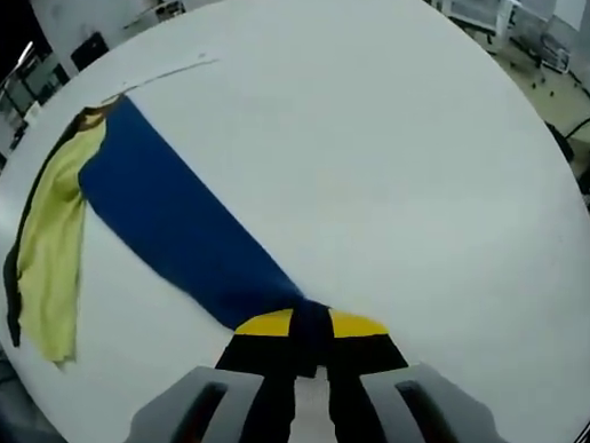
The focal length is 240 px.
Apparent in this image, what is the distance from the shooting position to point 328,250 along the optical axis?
146mm

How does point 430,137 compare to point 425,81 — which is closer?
point 430,137

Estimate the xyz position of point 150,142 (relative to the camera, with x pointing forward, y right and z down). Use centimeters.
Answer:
(22.4, -16.2, -8.4)

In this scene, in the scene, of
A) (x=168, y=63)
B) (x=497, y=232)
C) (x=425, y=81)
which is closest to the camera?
(x=497, y=232)

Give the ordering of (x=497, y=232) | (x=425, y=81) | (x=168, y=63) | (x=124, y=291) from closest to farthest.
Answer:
(x=497, y=232) → (x=124, y=291) → (x=425, y=81) → (x=168, y=63)

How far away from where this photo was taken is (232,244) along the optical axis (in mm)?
154

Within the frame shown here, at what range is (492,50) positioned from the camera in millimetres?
1308

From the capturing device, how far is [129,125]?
0.252 m

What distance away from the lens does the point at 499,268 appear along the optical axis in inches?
4.60

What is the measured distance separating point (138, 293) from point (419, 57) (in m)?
0.388

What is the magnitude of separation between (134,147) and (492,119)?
0.391 m

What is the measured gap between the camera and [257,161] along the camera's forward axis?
18.5 cm

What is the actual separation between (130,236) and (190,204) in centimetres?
6.6

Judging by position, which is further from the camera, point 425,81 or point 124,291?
point 425,81

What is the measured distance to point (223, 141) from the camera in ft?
0.664

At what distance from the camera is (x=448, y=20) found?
0.295m

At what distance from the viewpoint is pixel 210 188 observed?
0.595 ft

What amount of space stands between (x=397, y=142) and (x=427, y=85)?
10.4 centimetres

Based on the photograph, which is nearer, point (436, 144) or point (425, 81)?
point (436, 144)

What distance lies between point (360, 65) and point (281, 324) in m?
0.267

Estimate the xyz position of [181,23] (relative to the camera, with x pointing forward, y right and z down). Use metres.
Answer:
(0.502, -0.373, -0.602)

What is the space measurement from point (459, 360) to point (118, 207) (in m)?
0.295

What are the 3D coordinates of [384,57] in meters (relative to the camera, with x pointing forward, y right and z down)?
(0.231, 0.107, -0.198)
